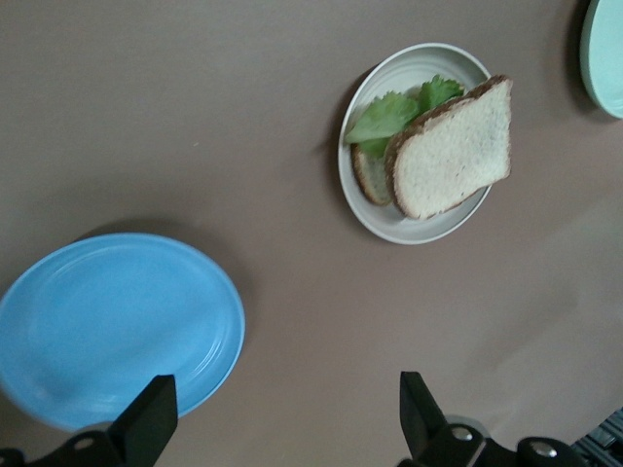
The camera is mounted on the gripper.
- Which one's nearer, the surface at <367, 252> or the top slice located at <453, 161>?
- the top slice located at <453, 161>
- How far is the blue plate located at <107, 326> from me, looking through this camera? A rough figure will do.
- approx. 34 cm
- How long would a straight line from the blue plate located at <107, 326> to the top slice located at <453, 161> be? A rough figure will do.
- approx. 35 cm
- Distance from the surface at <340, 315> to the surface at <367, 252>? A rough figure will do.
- approx. 8 cm
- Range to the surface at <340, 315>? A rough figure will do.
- approx. 44 cm
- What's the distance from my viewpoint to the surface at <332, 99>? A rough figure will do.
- approx. 36 cm
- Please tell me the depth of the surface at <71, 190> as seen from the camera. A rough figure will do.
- approx. 30 cm
